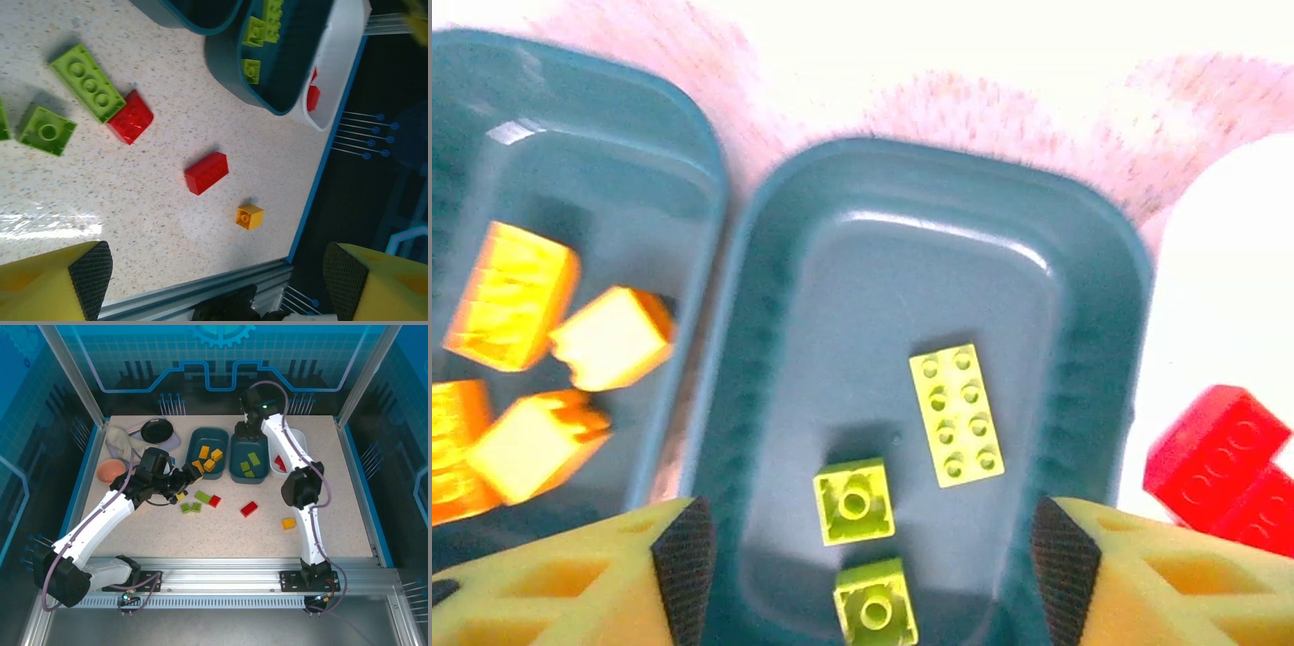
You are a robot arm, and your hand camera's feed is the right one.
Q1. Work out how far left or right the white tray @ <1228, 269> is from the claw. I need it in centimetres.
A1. Best guess: 17.7 cm right.

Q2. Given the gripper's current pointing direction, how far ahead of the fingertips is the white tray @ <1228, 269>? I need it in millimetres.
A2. About 177 mm.

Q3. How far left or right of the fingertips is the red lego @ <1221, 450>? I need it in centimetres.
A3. Roughly 15.7 cm right for the red lego @ <1221, 450>.

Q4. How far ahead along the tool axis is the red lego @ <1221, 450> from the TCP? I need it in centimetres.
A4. 11.7 cm ahead.

